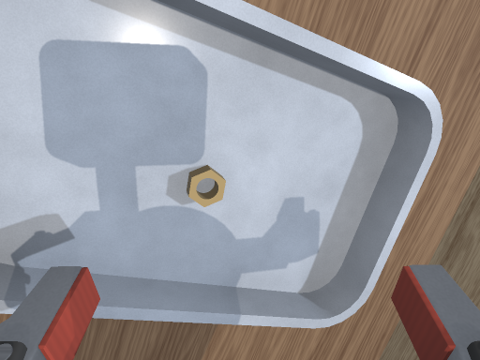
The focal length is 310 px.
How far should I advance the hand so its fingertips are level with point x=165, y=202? 7.7 cm.
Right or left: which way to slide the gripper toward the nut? Left.
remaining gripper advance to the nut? 8.0 cm.
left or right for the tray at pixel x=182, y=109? Left.
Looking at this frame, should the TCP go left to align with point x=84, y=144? Yep.
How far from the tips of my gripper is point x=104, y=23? 12.9 cm.
